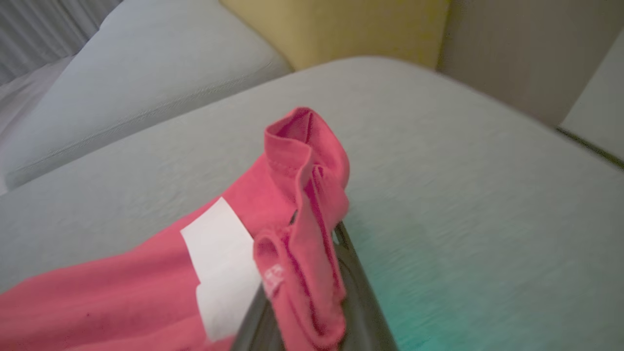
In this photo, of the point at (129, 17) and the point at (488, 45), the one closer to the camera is the point at (488, 45).
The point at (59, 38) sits 91 inches from the camera.
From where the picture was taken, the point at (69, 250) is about 6 inches away.
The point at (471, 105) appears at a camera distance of 8 inches.
